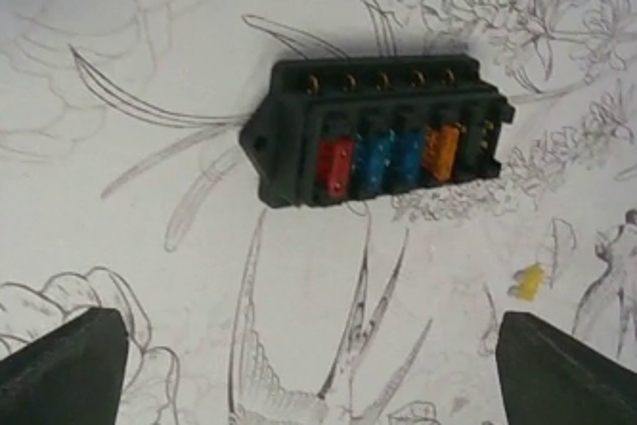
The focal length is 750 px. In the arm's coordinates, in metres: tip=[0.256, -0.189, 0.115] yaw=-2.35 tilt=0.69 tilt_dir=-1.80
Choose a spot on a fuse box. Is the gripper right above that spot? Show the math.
Fuse box: at (375, 136)
Where the gripper would land: (88, 140)
Offset right in the picture ≈ 0.084 m
Offset up in the picture ≈ -0.007 m
Picture right, in the arm's axes = (cos(yaw), sin(yaw)) = (cos(-2.35), sin(-2.35)) = (-0.703, -0.711)
Picture up, in the arm's axes = (-sin(yaw), cos(yaw)) = (0.711, -0.703)
Move = offset right × picture right + offset up × picture up = 0.084 × (-0.703, -0.711) + (-0.007) × (0.711, -0.703) = (-0.064, -0.055) m
Goal = tip + move = (0.256, -0.189) + (-0.064, -0.055) = (0.192, -0.244) m
Length of the move = √((-0.064)² + (-0.055)²) = 0.084 m
Lined up (within 0.02 m)? 0.084 ≥ 0.02, so no
